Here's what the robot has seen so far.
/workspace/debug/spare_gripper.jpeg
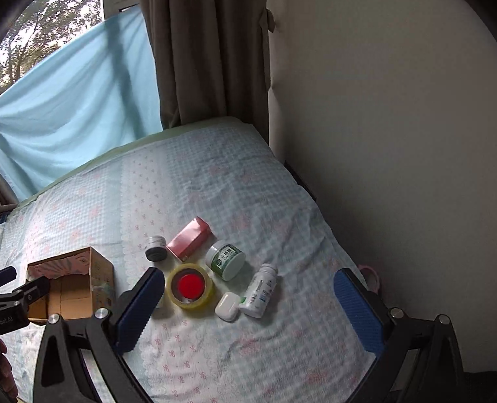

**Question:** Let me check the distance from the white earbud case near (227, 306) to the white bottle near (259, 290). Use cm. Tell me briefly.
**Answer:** Just about 7 cm.

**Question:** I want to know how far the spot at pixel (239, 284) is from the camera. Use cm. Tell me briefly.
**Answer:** 39 cm from the camera.

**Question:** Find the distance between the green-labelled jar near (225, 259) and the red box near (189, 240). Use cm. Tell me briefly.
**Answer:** Close to 11 cm.

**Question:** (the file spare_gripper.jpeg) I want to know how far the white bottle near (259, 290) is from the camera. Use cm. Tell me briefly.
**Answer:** The camera is 34 cm from the white bottle near (259, 290).

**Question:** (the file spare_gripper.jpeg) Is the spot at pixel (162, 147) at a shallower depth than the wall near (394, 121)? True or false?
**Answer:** False.

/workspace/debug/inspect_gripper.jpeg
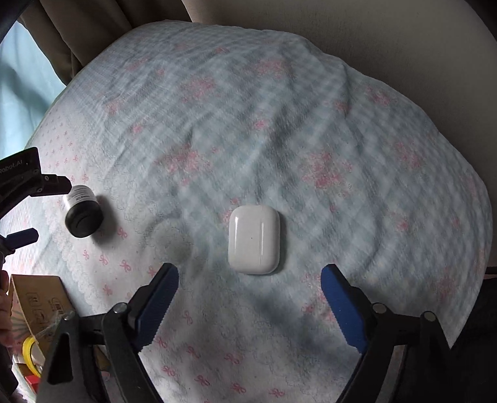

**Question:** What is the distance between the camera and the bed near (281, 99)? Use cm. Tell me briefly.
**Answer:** About 21 cm.

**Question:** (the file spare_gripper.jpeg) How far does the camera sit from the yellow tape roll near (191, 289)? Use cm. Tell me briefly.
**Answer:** Around 36 cm.

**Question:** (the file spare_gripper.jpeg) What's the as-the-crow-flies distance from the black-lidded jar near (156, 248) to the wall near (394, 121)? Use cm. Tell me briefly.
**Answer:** I'd say 61 cm.

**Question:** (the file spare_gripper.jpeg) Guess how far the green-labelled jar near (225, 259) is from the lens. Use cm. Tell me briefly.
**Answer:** Close to 37 cm.

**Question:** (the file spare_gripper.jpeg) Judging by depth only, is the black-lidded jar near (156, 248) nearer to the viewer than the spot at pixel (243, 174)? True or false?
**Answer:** True.

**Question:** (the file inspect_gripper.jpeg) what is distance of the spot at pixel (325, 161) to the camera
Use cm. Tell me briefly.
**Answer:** Maybe 18 cm.

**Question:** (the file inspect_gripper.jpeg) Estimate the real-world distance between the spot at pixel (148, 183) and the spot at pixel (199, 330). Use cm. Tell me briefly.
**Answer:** Just about 17 cm.

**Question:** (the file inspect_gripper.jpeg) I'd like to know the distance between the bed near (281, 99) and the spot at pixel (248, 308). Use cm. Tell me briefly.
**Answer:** Straight line: 22 cm.

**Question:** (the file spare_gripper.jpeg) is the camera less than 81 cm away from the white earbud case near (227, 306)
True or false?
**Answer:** True.

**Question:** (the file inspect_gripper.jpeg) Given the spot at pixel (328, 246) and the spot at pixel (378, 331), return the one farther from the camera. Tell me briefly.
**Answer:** the spot at pixel (328, 246)

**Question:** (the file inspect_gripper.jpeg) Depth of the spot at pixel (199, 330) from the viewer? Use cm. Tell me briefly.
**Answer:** Depth: 16 cm.

